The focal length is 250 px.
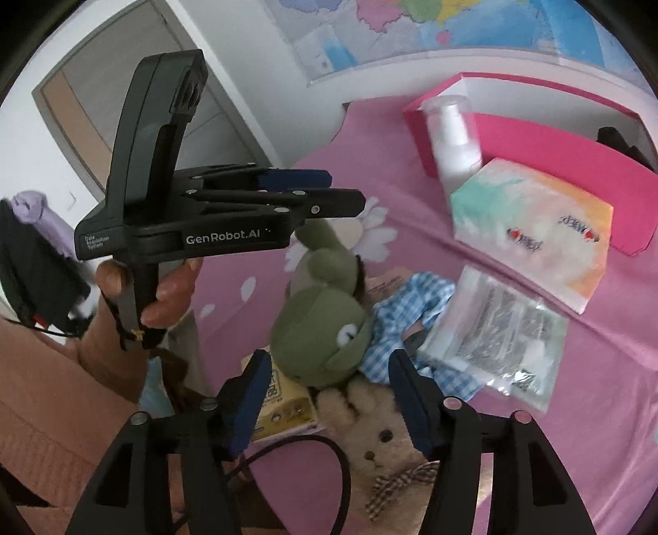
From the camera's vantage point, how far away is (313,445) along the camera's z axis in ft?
0.477

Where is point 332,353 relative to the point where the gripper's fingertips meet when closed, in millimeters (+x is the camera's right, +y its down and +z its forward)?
(-1, -2, 4)

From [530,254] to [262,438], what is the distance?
0.751 feet

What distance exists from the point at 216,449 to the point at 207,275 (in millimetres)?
326

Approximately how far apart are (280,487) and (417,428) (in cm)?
12.2

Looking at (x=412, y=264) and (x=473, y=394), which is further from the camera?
(x=412, y=264)

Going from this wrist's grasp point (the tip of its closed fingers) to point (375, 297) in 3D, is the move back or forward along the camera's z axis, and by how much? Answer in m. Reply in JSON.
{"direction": "forward", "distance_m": 0.061}

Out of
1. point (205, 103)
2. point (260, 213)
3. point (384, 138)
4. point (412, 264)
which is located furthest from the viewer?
point (205, 103)

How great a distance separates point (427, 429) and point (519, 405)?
0.307ft

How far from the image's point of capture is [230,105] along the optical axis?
1.004 metres

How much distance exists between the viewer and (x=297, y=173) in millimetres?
181

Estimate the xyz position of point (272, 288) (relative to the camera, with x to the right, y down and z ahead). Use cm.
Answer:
(-6.3, 0.0, 26.4)

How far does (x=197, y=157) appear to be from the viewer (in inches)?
41.67

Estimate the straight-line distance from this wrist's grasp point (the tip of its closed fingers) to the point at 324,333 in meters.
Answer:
0.014

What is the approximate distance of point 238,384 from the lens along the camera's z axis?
87 mm

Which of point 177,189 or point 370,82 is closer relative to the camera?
point 177,189

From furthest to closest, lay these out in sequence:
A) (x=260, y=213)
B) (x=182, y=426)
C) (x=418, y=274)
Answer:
(x=418, y=274), (x=260, y=213), (x=182, y=426)

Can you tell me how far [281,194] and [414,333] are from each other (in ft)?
0.358

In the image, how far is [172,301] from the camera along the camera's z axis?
0.152m

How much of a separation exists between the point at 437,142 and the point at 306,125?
840 mm

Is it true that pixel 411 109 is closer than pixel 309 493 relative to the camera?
No

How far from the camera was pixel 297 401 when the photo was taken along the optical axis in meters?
0.168

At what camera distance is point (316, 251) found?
0.175m

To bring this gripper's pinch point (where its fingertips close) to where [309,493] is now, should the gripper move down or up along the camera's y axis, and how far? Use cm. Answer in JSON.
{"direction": "down", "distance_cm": 9.4}

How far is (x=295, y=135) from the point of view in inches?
37.65

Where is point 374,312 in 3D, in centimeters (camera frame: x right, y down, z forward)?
(2.7, 1.5, 16.0)

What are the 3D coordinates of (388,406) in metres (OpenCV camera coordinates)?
(0.031, 0.064, 0.125)
